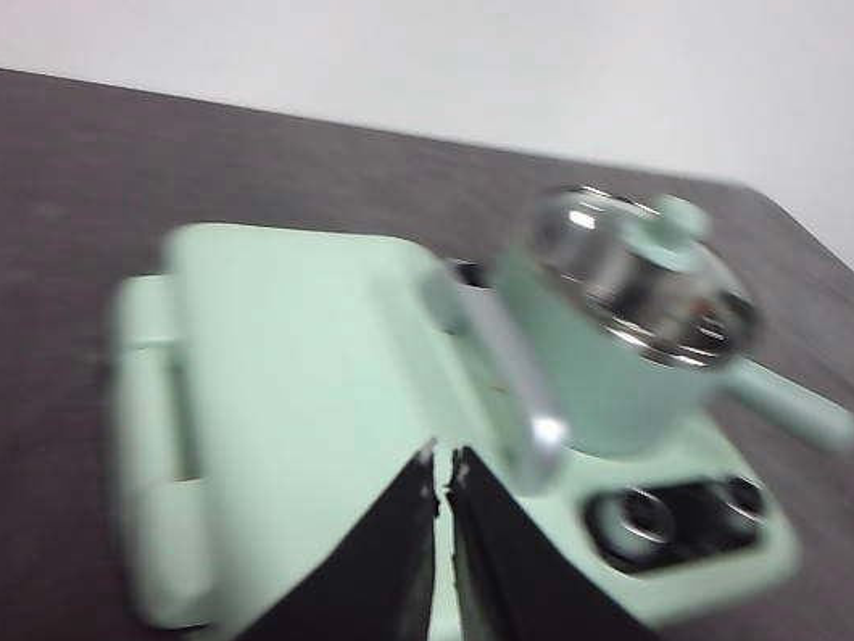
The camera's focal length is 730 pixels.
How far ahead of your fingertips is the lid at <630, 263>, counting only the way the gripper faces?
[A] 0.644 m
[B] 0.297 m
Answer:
[B]
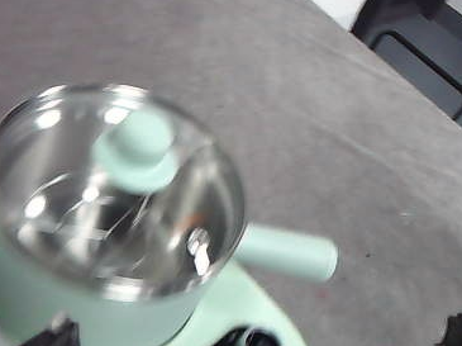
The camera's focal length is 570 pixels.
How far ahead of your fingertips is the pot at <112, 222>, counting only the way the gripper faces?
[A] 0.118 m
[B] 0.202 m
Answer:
[B]
